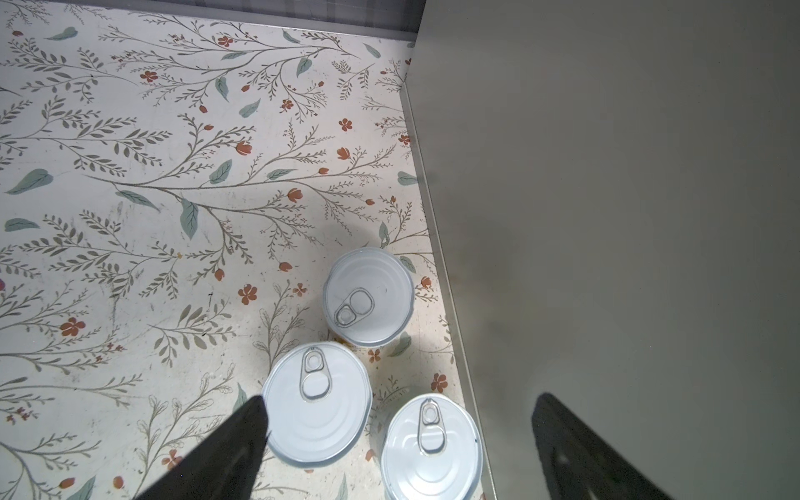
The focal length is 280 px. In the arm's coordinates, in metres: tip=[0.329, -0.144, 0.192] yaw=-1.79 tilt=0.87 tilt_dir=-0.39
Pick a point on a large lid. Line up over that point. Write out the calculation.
Large lid: pixel (434, 469)
Going straight down, the gripper lands at: (363, 391)
Gap right in the image ~ 0.051 m
Gap up in the image ~ -0.047 m
Image right, in the arm's axes = (cos(yaw), sin(yaw)) = (cos(-1.79), sin(-1.79)) = (-0.217, -0.976)
Image up, in the arm's axes = (-sin(yaw), cos(yaw)) = (0.976, -0.217)
Move = gap right * image right + gap up * image up = 0.051 * (-0.217, -0.976) + (-0.047) * (0.976, -0.217) = (-0.057, -0.040) m
New position = tip + move = (0.329, -0.144) + (-0.057, -0.040) = (0.272, -0.184) m
Length of the move = sqrt((-0.057)**2 + (-0.040)**2) = 0.070 m
Lined up already (within 0.02 m)? 0.070 >= 0.02, so no
